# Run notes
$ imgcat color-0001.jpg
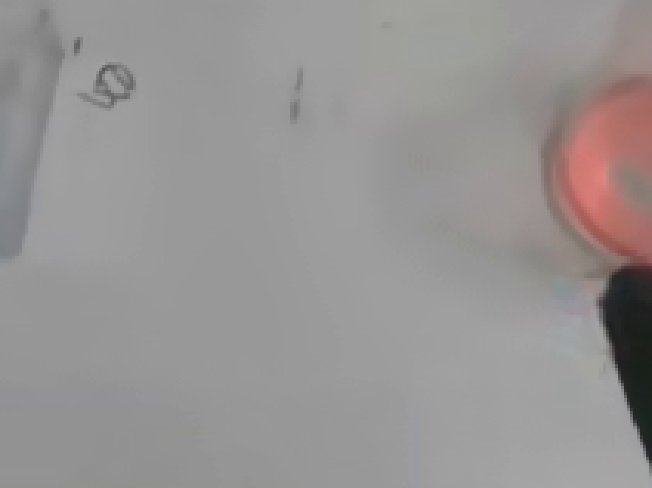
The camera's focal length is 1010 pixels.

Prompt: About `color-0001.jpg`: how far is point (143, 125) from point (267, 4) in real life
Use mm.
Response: 65 mm

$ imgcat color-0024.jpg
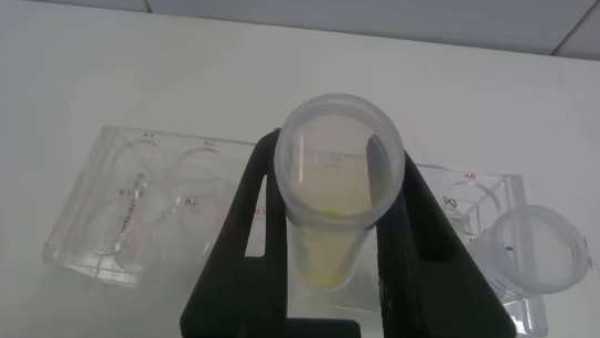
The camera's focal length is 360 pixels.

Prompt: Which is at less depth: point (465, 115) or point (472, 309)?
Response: point (472, 309)

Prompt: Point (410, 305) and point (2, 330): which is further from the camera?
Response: point (2, 330)

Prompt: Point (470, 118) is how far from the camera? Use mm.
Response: 299 mm

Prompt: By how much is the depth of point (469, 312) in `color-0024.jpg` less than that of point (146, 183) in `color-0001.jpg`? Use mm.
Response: 252 mm

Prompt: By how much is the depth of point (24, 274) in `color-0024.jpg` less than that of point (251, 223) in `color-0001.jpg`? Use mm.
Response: 80 mm

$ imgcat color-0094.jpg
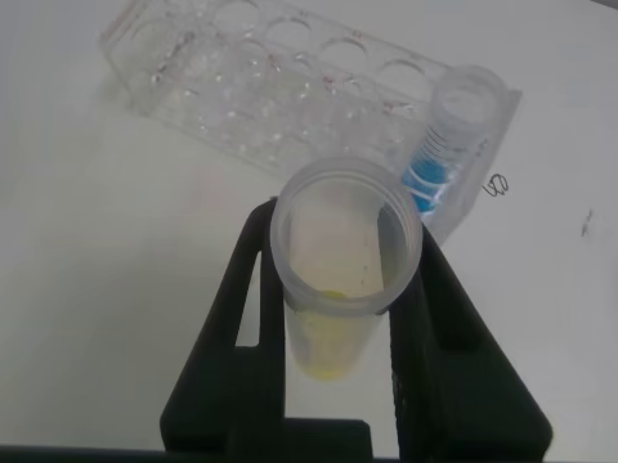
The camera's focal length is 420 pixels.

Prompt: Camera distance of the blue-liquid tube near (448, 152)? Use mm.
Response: 189 mm

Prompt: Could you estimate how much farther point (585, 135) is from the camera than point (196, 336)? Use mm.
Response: 41 mm

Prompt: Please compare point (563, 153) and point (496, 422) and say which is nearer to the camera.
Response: point (496, 422)

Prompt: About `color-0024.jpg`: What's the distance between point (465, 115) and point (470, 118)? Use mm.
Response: 5 mm

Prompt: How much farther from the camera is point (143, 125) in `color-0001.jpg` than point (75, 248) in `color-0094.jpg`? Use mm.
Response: 50 mm

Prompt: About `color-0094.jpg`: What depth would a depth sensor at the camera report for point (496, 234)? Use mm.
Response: 280 mm

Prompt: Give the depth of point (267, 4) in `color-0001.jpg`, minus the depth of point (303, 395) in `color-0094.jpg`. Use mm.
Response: 109 mm

